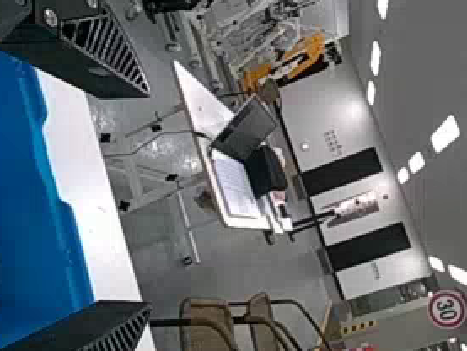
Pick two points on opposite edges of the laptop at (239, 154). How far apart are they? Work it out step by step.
Actual span ~ 38.3 cm
Edges: (229, 213), (250, 98)
Span in the image = sqrt((250 - 229)**2 + (213 - 98)**2) = 117 px
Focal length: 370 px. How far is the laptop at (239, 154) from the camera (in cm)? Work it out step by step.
Depth = focal length * actual span / span in the image = 370 * 38.3 / 117 = 121.1 cm
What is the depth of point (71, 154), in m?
0.474
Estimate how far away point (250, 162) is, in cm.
155.1
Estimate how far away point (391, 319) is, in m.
7.515
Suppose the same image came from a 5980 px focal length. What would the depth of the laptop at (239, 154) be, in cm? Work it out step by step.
Depth = focal length * actual span / span in the image = 5980 * 38.3 / 117 = 1957.6 cm
